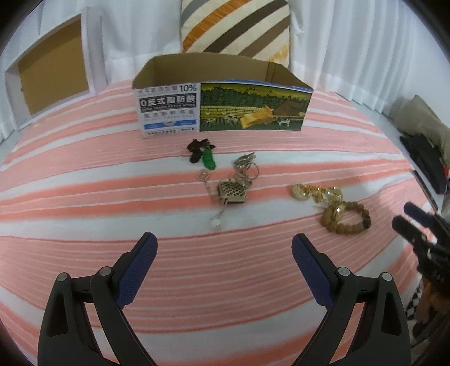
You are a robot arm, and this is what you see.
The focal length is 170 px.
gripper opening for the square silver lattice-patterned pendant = 0.027 meters
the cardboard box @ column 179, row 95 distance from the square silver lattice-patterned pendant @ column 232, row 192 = 0.143 meters
